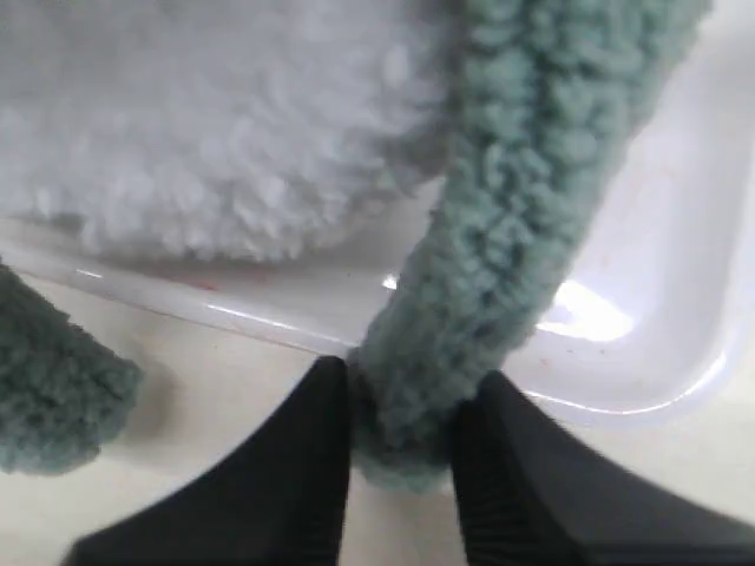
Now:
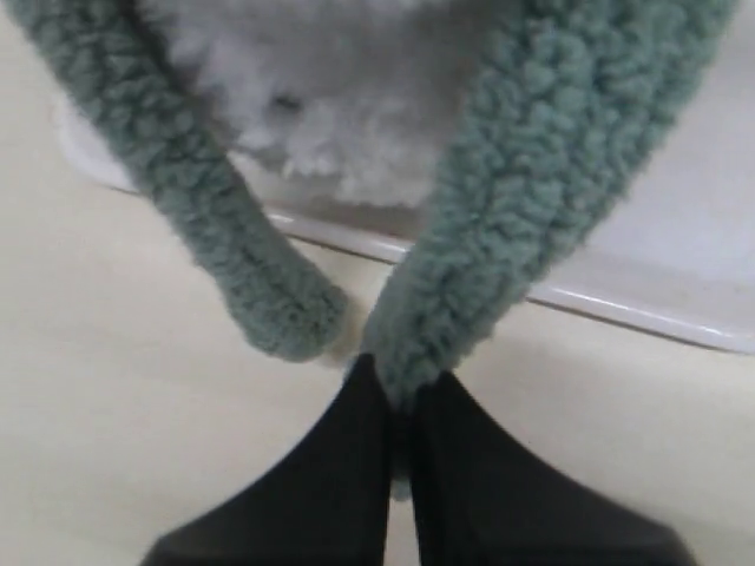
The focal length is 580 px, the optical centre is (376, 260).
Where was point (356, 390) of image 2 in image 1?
on the gripper
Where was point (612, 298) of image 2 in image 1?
hidden
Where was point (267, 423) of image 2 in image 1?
[34, 536]
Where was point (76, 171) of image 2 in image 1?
out of view
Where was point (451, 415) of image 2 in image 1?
on the gripper
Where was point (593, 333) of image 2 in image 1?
hidden
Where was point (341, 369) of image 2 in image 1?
[135, 460]
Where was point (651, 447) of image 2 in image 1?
hidden
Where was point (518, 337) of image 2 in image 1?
hidden
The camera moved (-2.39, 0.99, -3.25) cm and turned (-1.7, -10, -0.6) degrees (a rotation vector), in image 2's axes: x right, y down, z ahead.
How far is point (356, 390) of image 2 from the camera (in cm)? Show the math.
Same point in image 1: it moves with the camera, so can't triangulate
Depth ≈ 9.8 cm
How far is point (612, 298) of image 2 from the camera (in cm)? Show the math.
Same point in image 1: hidden, so can't triangulate
Depth ≈ 17.9 cm
